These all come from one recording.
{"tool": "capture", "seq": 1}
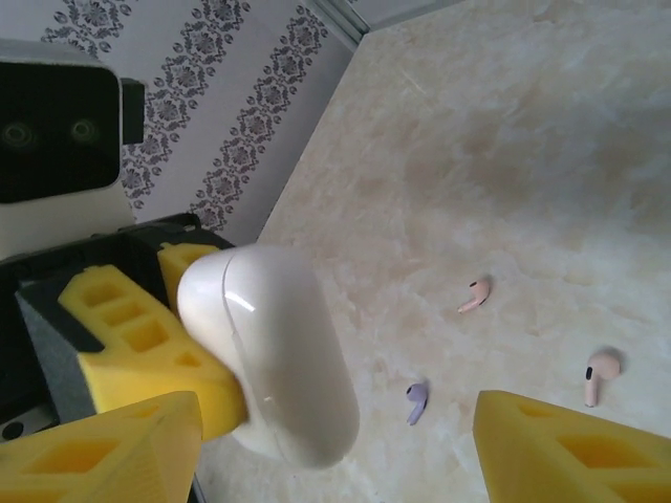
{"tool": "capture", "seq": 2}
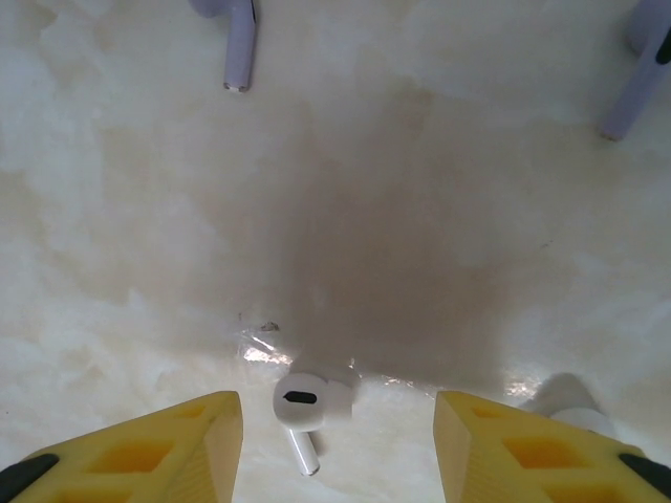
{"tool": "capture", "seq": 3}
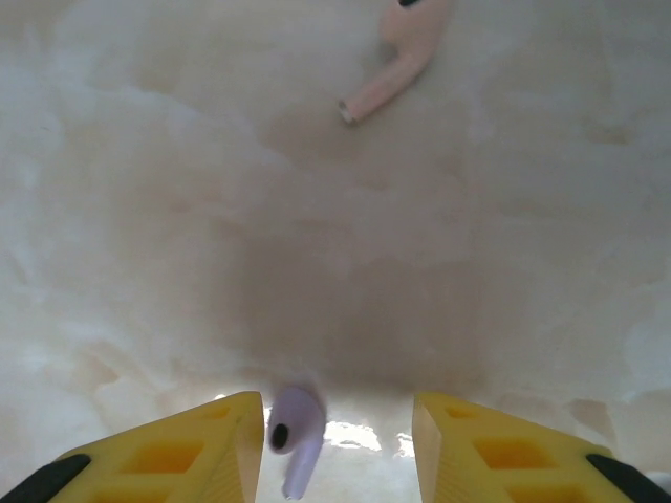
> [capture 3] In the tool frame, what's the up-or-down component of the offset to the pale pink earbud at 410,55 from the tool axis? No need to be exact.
up by 7 cm
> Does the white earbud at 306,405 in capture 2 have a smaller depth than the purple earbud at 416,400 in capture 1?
yes
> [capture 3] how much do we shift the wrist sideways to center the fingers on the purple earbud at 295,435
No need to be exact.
left by 1 cm
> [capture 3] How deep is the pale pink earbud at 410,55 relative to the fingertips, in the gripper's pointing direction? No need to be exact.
3 cm
